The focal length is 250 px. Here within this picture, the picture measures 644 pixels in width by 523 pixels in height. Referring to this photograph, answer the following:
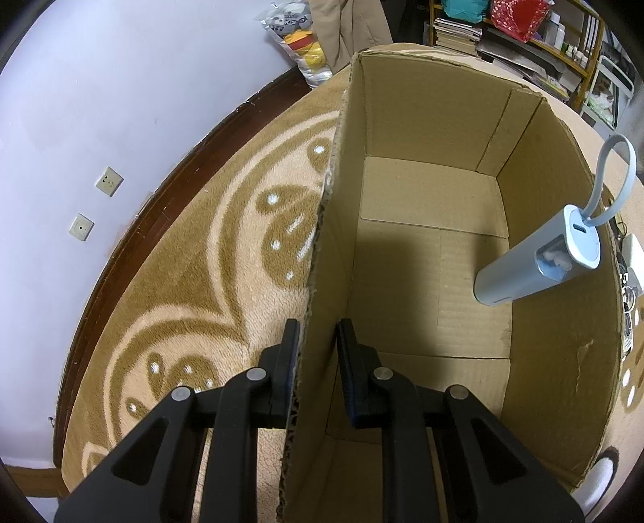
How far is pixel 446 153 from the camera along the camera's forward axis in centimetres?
18.0

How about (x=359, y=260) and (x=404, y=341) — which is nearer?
(x=404, y=341)

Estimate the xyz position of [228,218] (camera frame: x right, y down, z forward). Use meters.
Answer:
(-0.093, -0.046, 0.241)

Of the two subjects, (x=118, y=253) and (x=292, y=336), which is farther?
(x=118, y=253)

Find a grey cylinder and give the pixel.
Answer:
(535, 262)

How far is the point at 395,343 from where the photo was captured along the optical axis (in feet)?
0.516

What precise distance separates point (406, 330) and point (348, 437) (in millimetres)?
86

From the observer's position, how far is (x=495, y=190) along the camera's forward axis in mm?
178

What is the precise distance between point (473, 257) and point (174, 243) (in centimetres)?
29.4

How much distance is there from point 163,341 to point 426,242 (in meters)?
0.258

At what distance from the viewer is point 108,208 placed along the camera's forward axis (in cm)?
66.7

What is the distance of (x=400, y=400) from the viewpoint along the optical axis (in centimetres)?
6.3

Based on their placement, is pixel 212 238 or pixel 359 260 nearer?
pixel 359 260

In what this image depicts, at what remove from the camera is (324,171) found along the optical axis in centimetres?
23.5

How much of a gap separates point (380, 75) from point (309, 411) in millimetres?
191

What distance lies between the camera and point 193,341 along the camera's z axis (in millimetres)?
202

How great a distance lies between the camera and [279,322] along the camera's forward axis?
19.2cm

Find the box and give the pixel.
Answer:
(563, 322)

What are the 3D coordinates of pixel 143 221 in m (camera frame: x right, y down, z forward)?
(-0.712, -0.170, 0.819)
